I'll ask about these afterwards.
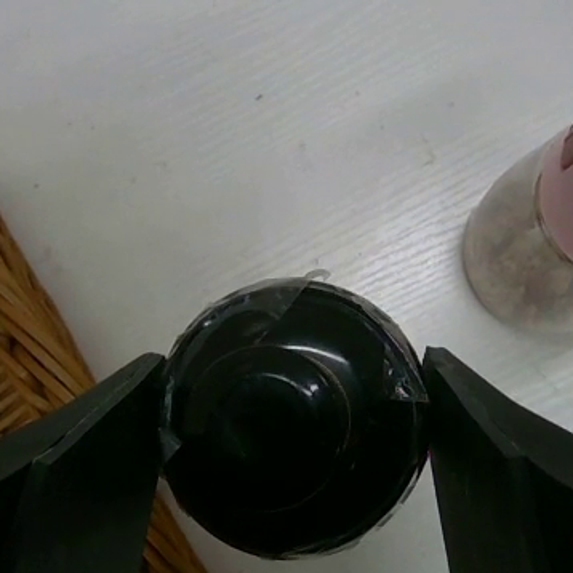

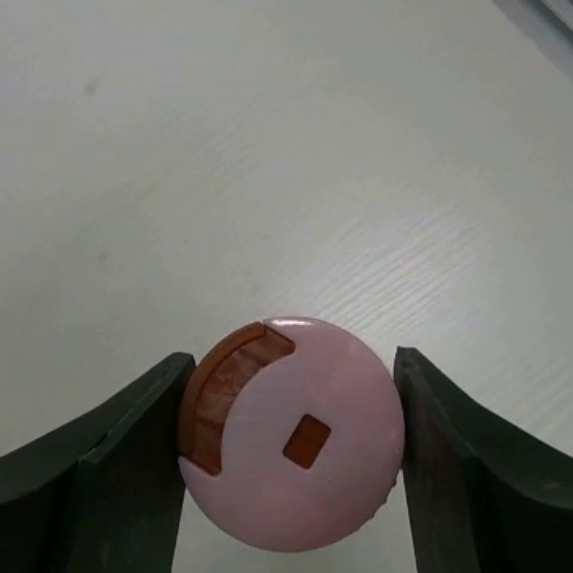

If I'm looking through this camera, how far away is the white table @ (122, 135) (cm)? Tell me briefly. Somewhere near 31 centimetres.
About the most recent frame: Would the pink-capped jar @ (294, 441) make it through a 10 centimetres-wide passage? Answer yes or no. yes
